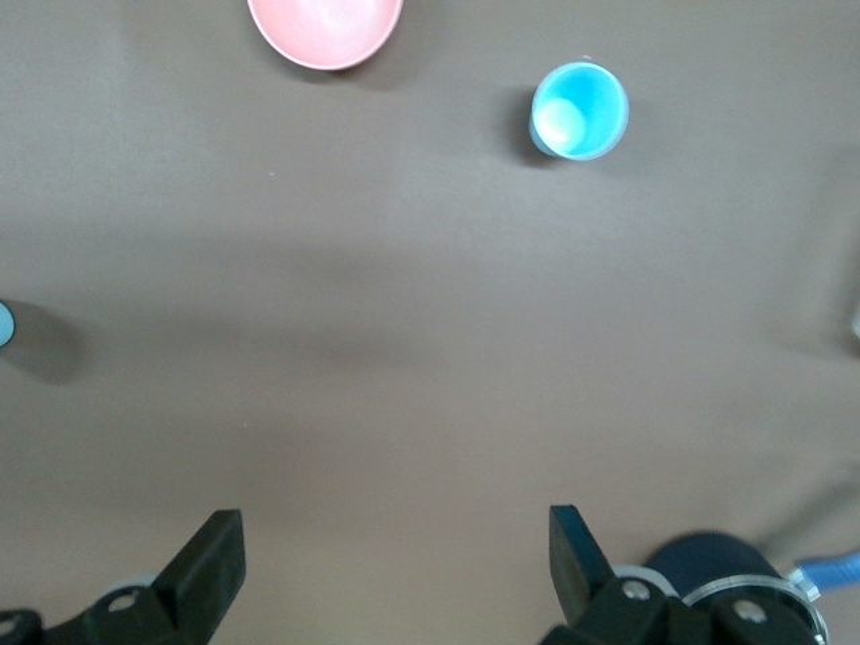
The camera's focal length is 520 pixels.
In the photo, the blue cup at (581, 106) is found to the right of the gripper.
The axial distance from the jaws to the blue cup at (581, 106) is 0.350 metres.
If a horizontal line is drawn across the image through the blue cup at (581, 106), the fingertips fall below it.
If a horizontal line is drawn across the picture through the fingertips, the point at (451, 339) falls above it.
